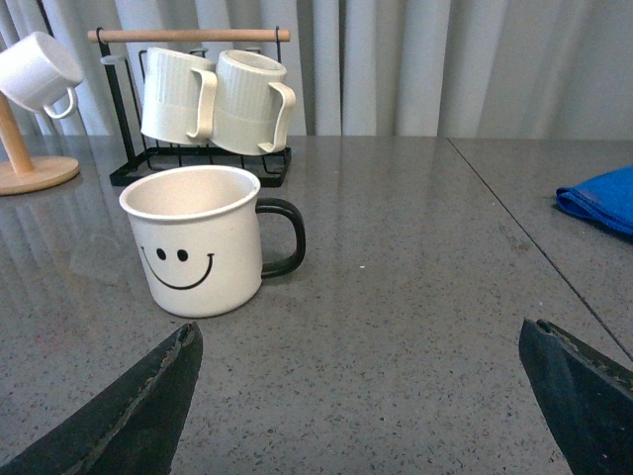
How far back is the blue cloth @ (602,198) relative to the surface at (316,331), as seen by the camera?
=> The difference in camera distance, the blue cloth @ (602,198) minus the surface at (316,331), is 0.136 metres.
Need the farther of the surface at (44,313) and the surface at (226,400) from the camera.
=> Looking at the surface at (44,313) and the surface at (226,400), the one further back is the surface at (44,313).
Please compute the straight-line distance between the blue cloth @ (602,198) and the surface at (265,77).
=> Measured in 3D, the distance from the blue cloth @ (602,198) to the surface at (265,77) is 0.378 metres.
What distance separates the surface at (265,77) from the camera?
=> The surface at (265,77) sits 0.415 metres from the camera.
